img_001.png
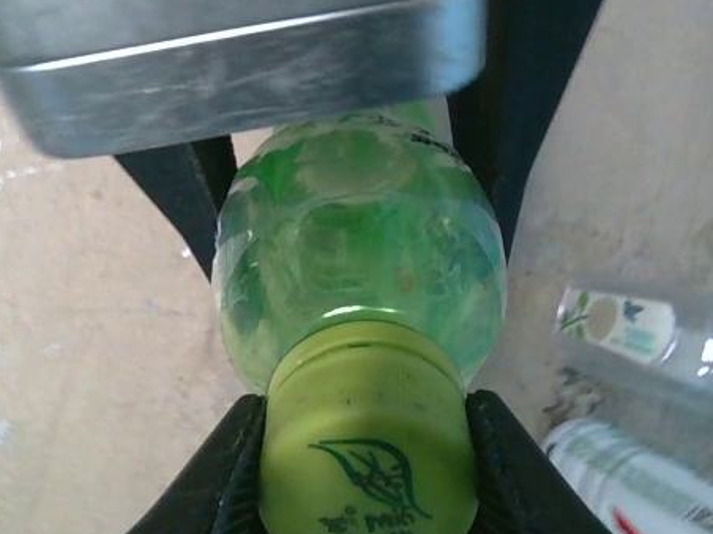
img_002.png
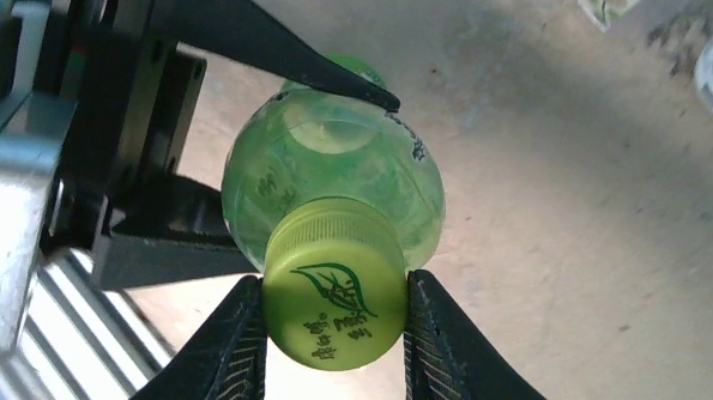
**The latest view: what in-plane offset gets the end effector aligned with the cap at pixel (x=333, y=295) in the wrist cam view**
Left 0.001 m, up 0.007 m.

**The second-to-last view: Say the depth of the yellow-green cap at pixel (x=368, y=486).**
0.075 m.

